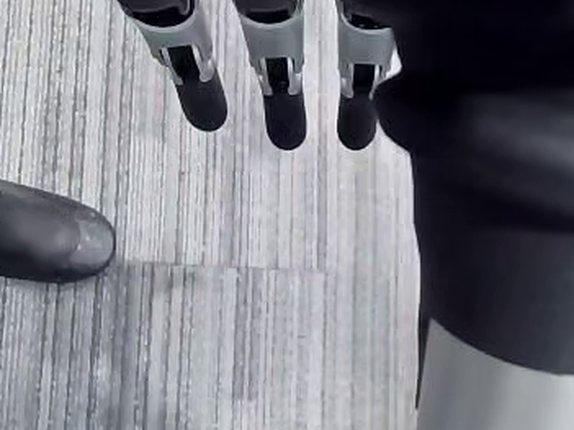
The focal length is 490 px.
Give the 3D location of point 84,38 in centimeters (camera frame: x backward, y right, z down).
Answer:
(-45.0, -16.4, -14.7)

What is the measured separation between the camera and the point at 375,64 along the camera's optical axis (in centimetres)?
14.2

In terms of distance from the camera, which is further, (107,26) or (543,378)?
(107,26)

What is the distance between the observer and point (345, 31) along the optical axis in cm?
13.5

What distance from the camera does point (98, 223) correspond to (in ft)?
1.424

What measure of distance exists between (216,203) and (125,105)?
0.112 meters

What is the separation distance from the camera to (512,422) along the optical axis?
0.067 m

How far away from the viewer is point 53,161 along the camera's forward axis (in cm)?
44.0

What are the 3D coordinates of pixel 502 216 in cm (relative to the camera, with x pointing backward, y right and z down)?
(-5.6, 2.6, 0.0)

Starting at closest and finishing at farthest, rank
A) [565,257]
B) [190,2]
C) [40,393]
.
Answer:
1. [565,257]
2. [190,2]
3. [40,393]

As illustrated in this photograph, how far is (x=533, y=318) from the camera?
0.196 feet

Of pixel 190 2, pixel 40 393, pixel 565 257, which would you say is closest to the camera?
pixel 565 257

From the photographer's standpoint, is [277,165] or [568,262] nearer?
[568,262]

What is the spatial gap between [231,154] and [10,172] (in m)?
0.169

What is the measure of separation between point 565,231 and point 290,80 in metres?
0.128

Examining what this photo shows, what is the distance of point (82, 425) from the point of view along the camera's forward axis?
16.99 inches

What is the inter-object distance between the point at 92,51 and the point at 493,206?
1.500ft

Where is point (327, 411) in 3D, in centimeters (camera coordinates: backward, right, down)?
(-49.3, 4.1, 19.4)

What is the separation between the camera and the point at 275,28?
140 mm

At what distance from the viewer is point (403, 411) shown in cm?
51.9

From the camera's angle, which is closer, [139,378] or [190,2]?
[190,2]

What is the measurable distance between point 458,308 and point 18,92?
17.51 inches

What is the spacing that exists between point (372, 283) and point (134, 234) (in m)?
0.233
